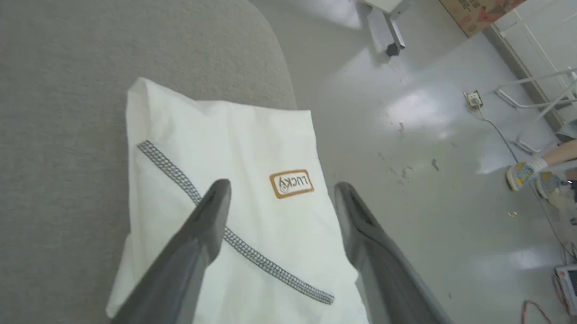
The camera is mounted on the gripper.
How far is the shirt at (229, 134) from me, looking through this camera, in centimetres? 18.9 centimetres.
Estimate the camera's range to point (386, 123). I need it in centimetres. 102.2 centimetres.
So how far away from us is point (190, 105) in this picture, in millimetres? 169 millimetres.
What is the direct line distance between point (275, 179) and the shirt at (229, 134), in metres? 0.048 metres.
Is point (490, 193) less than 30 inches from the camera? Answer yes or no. No.
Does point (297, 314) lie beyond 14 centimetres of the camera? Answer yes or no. Yes.
